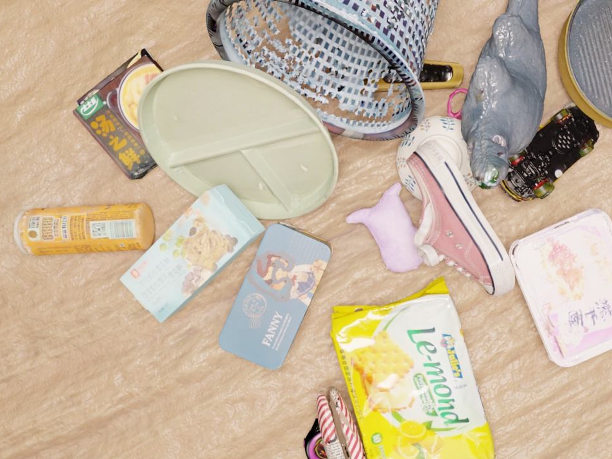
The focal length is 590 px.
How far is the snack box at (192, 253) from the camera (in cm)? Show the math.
Opposite edges: (138, 302), (242, 203)
Physical size ≈ 17.2 cm
Size in pixels = √((242 - 138)² + (302 - 203)²) = 144 px
Depth = focal length · physical size / size in pixels = 590 · 17.2 / 144 = 70.5 cm
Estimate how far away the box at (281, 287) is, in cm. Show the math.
Opposite edges: (303, 231), (246, 360)
Physical size ≈ 17.5 cm
Size in pixels = √((303 - 246)² + (360 - 231)²) = 141 px
Depth = focal length · physical size / size in pixels = 590 · 17.5 / 141 = 73.2 cm
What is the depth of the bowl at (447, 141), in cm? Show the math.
Opposite edges: (453, 118), (471, 190)
Physical size ≈ 9.2 cm
Size in pixels = √((471 - 453)² + (190 - 118)²) = 74 px
Depth = focal length · physical size / size in pixels = 590 · 9.2 / 74 = 73.4 cm
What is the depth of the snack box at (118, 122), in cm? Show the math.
Opposite edges: (90, 89), (155, 165)
Physical size ≈ 12.3 cm
Size in pixels = √((155 - 90)² + (165 - 89)²) = 100 px
Depth = focal length · physical size / size in pixels = 590 · 12.3 / 100 = 72.6 cm
